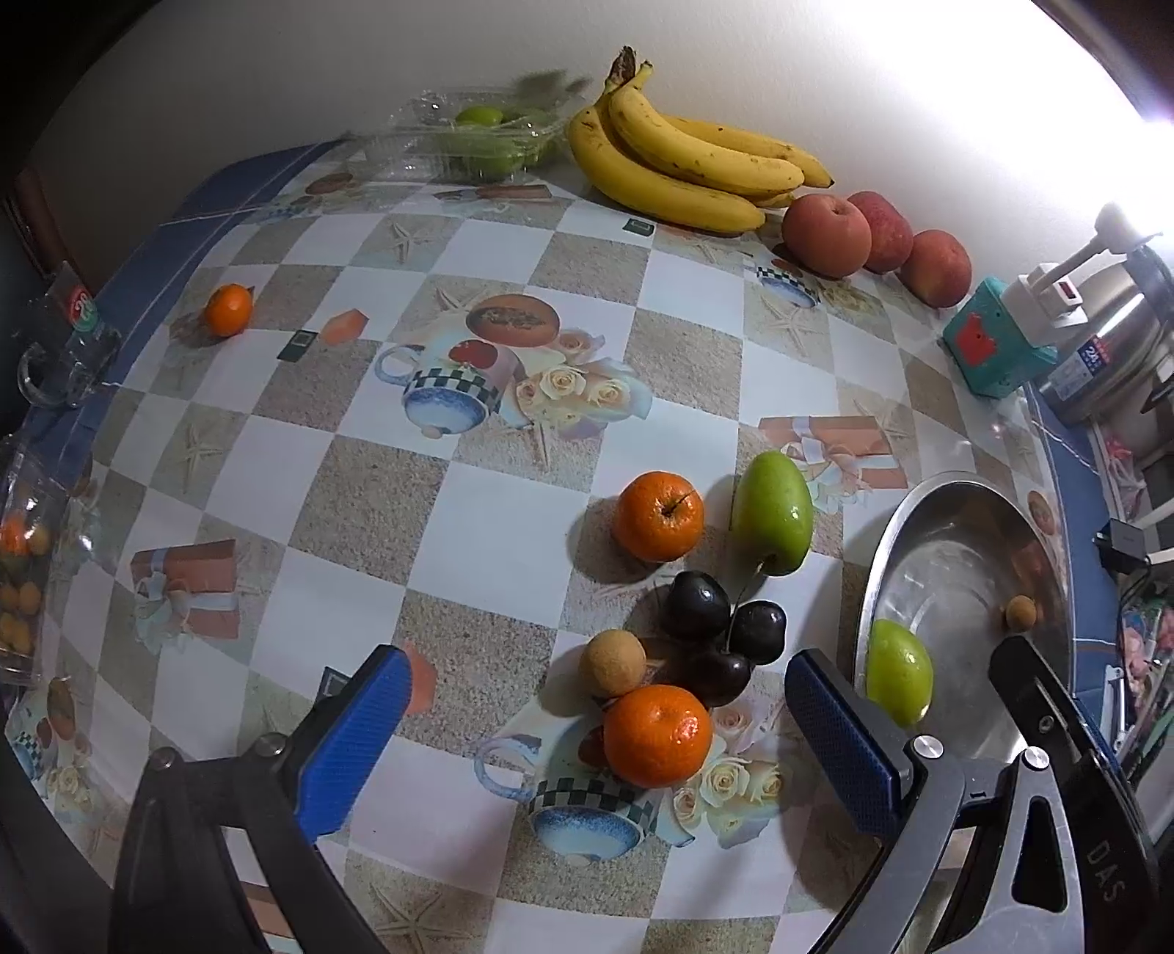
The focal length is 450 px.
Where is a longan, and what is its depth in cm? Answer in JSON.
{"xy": [613, 663], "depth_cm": 15.6}
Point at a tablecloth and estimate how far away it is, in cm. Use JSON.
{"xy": [478, 529], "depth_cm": 19.1}
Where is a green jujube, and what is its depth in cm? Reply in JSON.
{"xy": [773, 511], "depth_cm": 17.3}
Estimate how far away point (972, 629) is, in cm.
20.1
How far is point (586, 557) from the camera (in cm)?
19.3
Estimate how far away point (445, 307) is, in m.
0.234
